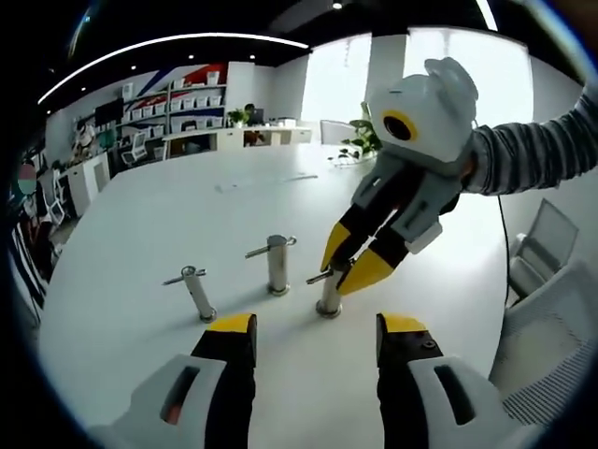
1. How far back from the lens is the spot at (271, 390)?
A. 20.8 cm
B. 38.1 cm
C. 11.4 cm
C
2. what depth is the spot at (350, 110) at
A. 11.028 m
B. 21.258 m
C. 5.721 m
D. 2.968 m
D
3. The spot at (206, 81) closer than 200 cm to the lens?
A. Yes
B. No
B
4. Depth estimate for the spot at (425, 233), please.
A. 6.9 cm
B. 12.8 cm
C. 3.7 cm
B
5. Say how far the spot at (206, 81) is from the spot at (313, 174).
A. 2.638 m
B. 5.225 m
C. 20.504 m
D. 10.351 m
B
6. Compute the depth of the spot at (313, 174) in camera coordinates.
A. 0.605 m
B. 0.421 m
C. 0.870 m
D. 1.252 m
A
